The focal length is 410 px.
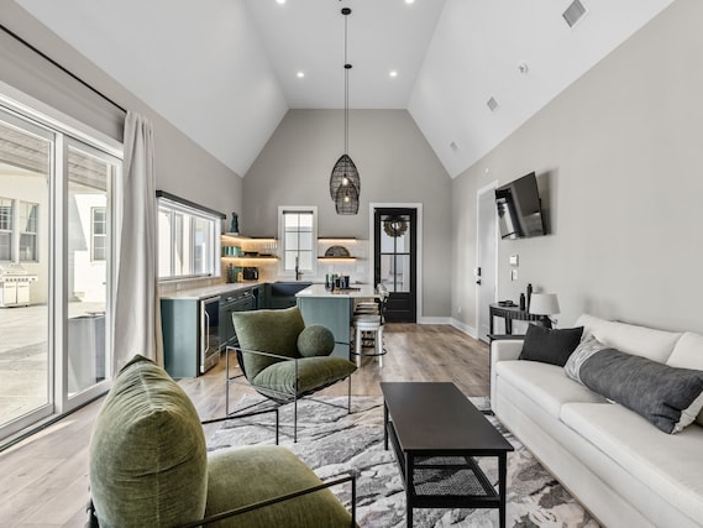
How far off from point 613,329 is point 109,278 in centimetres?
423

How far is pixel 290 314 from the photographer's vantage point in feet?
11.3

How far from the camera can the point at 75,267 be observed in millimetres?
3448

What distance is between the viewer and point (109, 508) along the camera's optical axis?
3.21ft

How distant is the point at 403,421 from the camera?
2135 mm

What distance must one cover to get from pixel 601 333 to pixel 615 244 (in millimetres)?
813

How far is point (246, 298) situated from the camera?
6371 mm

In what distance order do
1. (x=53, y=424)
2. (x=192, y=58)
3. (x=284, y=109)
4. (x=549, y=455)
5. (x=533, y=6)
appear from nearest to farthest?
1. (x=549, y=455)
2. (x=53, y=424)
3. (x=533, y=6)
4. (x=192, y=58)
5. (x=284, y=109)

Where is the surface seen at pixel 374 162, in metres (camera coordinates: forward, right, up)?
(8.24, 0.46, 2.01)

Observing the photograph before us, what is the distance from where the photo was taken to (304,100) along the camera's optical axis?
777 centimetres

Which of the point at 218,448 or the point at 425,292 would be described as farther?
the point at 425,292

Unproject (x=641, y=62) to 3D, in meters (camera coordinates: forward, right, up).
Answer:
(2.99, 2.06, 1.43)

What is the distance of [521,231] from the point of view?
482 centimetres

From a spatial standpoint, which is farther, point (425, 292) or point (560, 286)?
point (425, 292)

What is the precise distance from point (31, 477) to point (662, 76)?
4.61 meters

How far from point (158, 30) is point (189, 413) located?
3.82m

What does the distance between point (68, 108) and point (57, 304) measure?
59.1 inches

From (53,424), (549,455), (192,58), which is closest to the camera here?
(549,455)

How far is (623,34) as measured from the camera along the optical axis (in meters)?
3.14

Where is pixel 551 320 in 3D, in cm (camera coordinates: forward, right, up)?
(408, 195, -55)

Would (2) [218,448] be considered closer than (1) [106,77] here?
Yes

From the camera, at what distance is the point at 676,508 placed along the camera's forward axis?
58.9 inches

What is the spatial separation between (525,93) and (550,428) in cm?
364
